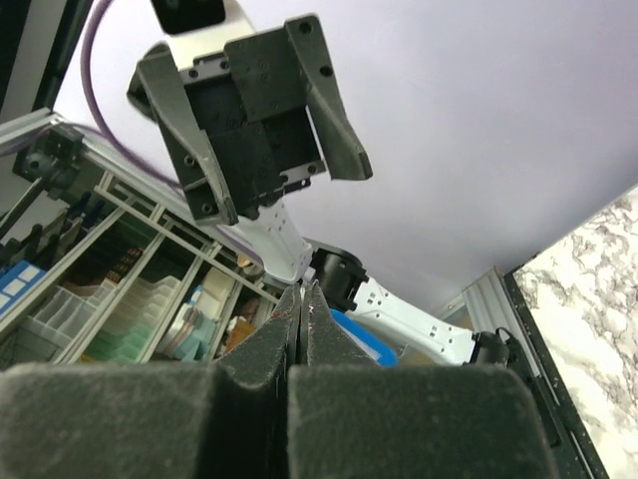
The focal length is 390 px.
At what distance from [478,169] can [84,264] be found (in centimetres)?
231.5

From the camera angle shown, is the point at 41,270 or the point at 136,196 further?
the point at 136,196

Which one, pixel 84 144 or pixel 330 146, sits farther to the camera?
pixel 84 144

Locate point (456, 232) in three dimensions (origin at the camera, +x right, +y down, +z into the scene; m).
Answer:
(0.284, -0.020, 0.825)

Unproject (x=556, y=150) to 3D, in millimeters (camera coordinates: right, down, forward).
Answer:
(427, -166, 705)

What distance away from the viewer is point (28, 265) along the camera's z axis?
2.00 meters

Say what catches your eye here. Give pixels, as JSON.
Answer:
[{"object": "keyring", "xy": [361, 340]}]

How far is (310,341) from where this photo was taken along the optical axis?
90mm

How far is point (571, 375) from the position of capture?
59.2 centimetres

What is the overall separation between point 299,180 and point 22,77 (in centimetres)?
305.9

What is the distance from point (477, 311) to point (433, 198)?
0.873 ft

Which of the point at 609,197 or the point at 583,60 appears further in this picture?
the point at 609,197

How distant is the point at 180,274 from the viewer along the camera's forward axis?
2697 millimetres

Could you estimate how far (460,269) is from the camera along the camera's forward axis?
882mm

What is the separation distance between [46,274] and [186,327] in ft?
2.54

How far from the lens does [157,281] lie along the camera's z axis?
100.66 inches

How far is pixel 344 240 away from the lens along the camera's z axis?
86.7 centimetres

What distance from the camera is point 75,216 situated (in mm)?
2511
